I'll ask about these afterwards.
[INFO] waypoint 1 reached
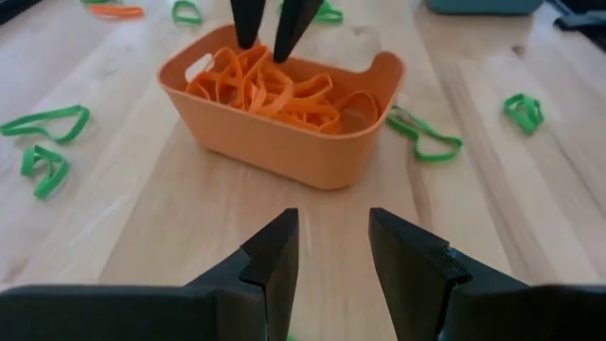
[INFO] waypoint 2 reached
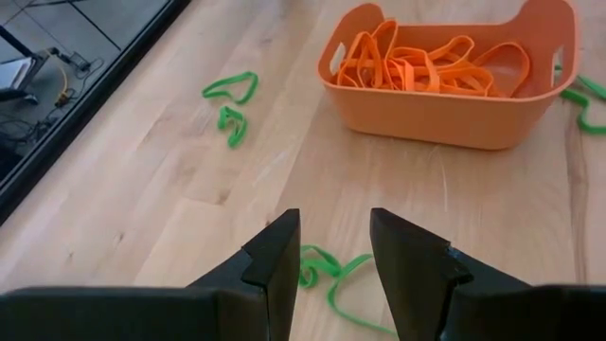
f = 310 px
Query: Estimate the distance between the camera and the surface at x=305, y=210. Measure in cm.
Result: Along the camera's viewing axis, the surface at x=305, y=210 is 23.1 centimetres out.
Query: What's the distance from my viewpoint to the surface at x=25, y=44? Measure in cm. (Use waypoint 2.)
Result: The surface at x=25, y=44 sits 274.6 centimetres from the camera.
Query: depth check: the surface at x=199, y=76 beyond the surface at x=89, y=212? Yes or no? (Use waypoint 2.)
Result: Yes
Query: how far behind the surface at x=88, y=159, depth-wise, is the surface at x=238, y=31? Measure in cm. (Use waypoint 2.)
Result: From the viewpoint, the surface at x=238, y=31 is farther than the surface at x=88, y=159 by approximately 6.4 centimetres.
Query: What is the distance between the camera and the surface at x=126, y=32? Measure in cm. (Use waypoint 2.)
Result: From the lens, the surface at x=126, y=32 is about 265.3 centimetres away.
